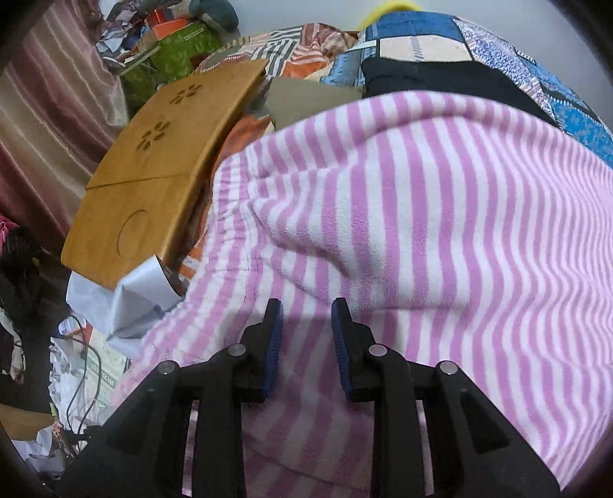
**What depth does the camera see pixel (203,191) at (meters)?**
0.286 meters

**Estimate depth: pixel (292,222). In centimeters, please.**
11.9 centimeters

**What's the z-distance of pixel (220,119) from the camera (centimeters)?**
29.5 centimeters

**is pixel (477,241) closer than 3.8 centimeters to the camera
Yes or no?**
no

